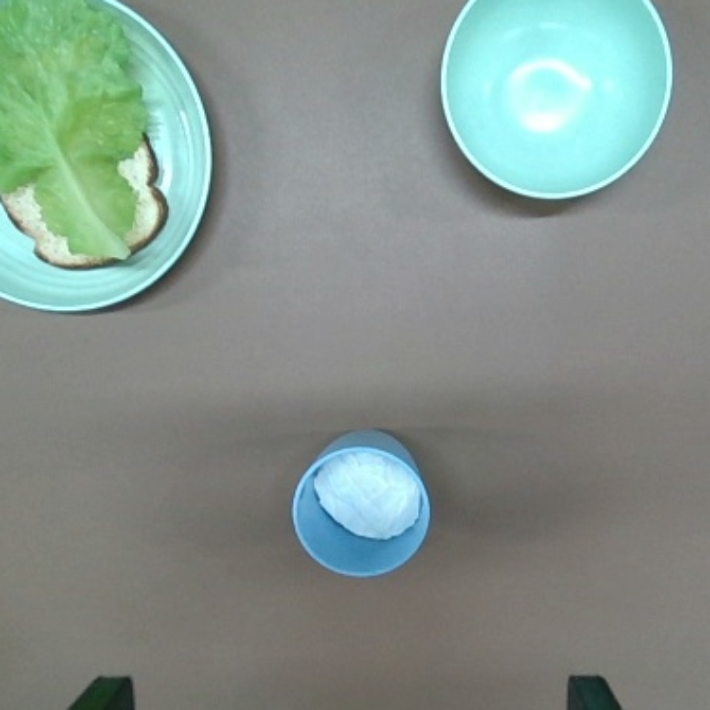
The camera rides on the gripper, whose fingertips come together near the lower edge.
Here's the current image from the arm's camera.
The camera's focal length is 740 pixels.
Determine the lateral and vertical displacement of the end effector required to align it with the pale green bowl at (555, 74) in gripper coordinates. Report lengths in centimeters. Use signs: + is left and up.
[-11, 25]
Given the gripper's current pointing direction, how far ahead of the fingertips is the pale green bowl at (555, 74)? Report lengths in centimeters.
32
